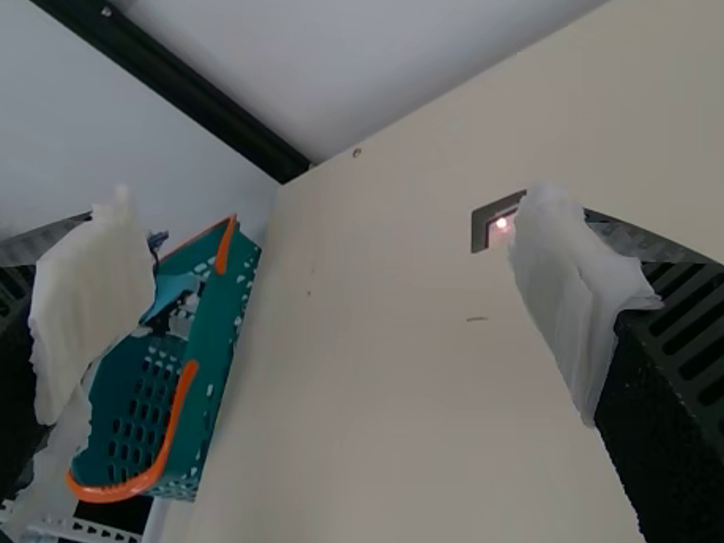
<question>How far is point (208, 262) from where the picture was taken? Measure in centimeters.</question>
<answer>about 100.1 centimeters</answer>
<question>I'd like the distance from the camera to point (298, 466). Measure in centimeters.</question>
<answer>about 61.9 centimeters</answer>
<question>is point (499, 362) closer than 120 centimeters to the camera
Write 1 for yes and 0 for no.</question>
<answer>1</answer>
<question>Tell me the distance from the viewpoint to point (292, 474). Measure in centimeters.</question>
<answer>about 62.1 centimeters</answer>
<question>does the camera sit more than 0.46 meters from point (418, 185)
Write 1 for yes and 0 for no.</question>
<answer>1</answer>
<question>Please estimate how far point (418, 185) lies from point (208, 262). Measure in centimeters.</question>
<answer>about 44.5 centimeters</answer>
